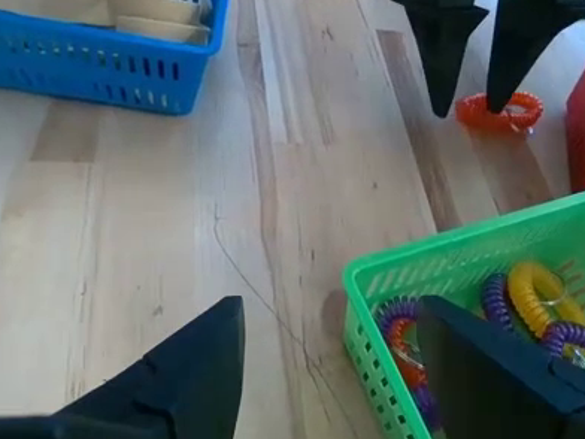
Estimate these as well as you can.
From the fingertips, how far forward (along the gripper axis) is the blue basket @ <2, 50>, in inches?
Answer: 5.9 inches
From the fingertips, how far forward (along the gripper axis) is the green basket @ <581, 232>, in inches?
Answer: 5.0 inches
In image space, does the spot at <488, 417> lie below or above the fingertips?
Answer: Below
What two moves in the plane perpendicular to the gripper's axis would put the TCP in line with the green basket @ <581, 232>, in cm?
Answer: 13.1 centimeters right / 2.9 centimeters down
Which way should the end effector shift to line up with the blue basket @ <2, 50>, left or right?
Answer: Left
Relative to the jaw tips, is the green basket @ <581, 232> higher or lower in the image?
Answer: Higher
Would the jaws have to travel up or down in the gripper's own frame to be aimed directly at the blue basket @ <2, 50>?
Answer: Up
